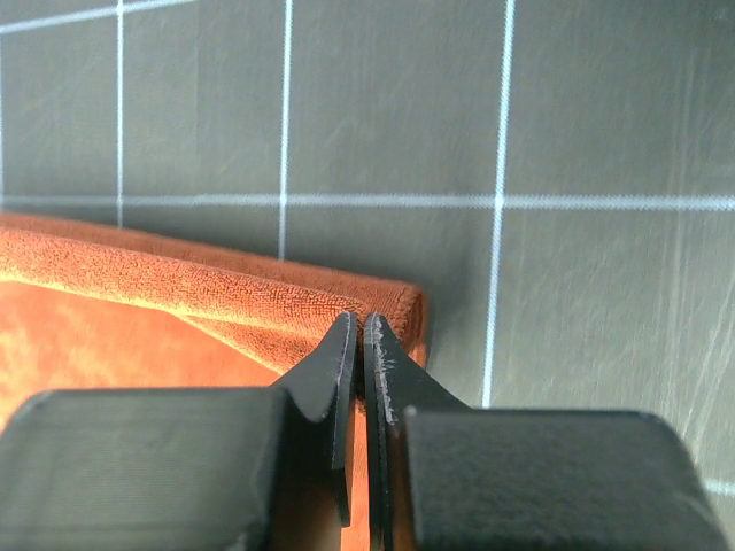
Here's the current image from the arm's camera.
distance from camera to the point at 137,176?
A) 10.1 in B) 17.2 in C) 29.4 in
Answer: A
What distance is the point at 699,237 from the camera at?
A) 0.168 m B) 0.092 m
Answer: A
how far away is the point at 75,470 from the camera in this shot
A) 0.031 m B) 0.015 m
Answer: A
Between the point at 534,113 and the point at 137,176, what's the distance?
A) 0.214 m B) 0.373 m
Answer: A
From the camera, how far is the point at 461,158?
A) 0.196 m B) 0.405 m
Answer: A
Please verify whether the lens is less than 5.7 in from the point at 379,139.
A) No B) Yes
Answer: A
